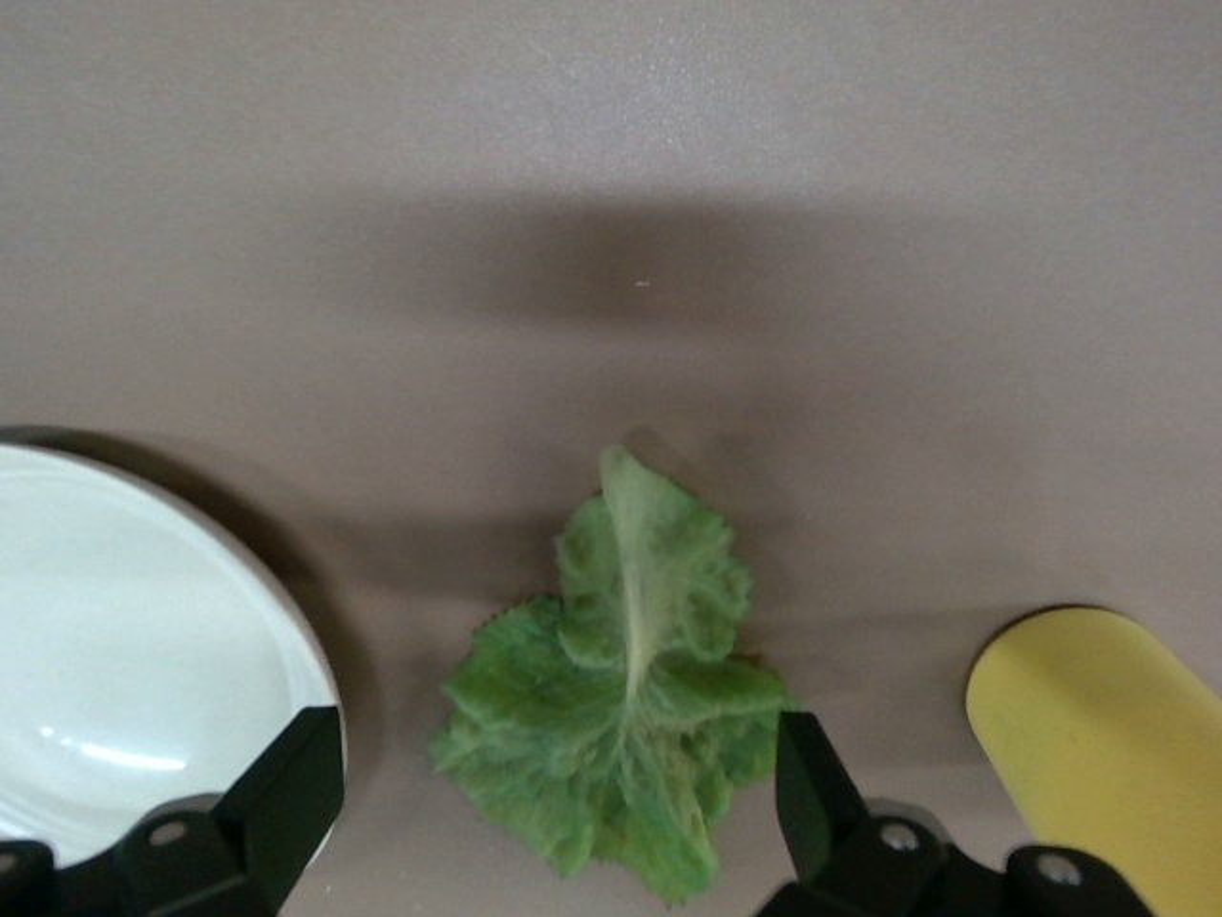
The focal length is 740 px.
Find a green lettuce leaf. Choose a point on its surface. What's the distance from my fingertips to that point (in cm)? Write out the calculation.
Where the fingertips would meet: pixel (567, 730), depth: about 16.4 cm
Green lettuce leaf: pixel (608, 725), depth: about 24.1 cm
Ahead = object depth - fingertip depth = 24.1 - 16.4 = 7.7 cm
Right of the fingertips: about 0.8 cm
Down from the fingertips: about 2.6 cm
Straight-line distance = sqrt(ahead^2 + right^2 + down^2) = sqrt(7.7^2 + 0.8^2 + 2.6^2) = 8.2 cm
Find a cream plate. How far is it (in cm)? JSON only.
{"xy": [159, 658], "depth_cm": 25.9}
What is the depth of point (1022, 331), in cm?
20.7
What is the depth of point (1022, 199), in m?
0.195
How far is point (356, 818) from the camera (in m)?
0.288
